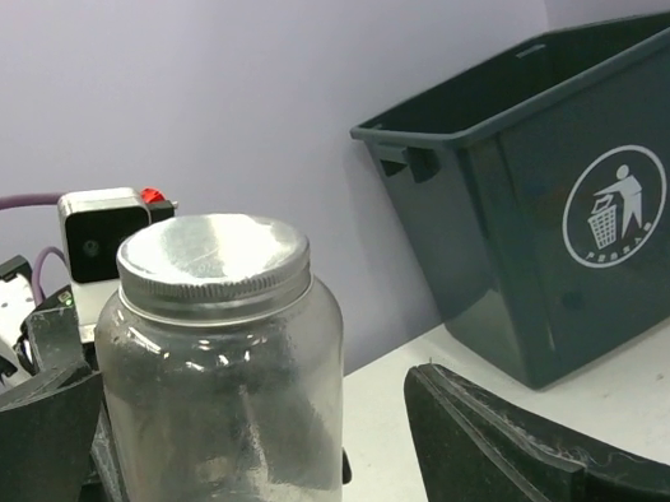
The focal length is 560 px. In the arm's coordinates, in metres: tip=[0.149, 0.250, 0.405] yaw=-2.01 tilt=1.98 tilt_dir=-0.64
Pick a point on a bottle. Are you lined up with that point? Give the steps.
Bottle: at (220, 319)
Going straight down, the gripper lands at: (252, 372)
Error right in the picture ≈ 0.003 m
Error up in the picture ≈ -0.015 m (measured parallel to the ground, though from here the point appears above the landing spot)
Picture right, in the arm's axes = (cos(yaw), sin(yaw)) = (cos(-2.01), sin(-2.01)) = (-0.425, -0.905)
Picture up, in the arm's axes = (-sin(yaw), cos(yaw)) = (0.905, -0.425)
Move = error right × picture right + error up × picture up = 0.003 × (-0.425, -0.905) + (-0.015) × (0.905, -0.425) = (-0.015, 0.004) m
Target = tip + move = (0.149, 0.250) + (-0.015, 0.004) = (0.134, 0.254) m
Distance to move = √((-0.015)² + 0.004²) = 0.016 m
Lined up (within 0.02 m)? 0.016 < 0.02, so yes
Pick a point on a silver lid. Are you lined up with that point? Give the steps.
Silver lid: at (213, 268)
Going straight down, the gripper lands at: (252, 372)
Error right in the picture ≈ 0.005 m (measured parallel to the ground, though from here the point appears left of the landing spot)
Error up in the picture ≈ -0.006 m (measured parallel to the ground, though from here the point appears above the landing spot)
Picture right, in the arm's axes = (cos(yaw), sin(yaw)) = (cos(-2.01), sin(-2.01)) = (-0.425, -0.905)
Picture up, in the arm's axes = (-sin(yaw), cos(yaw)) = (0.905, -0.425)
Move = error right × picture right + error up × picture up = 0.005 × (-0.425, -0.905) + (-0.006) × (0.905, -0.425) = (-0.008, -0.002) m
Target = tip + move = (0.149, 0.250) + (-0.008, -0.002) = (0.141, 0.248) m
Distance to move = √((-0.008)² + (-0.002)²) = 0.008 m
Lined up (within 0.02 m)? 0.008 < 0.02, so yes
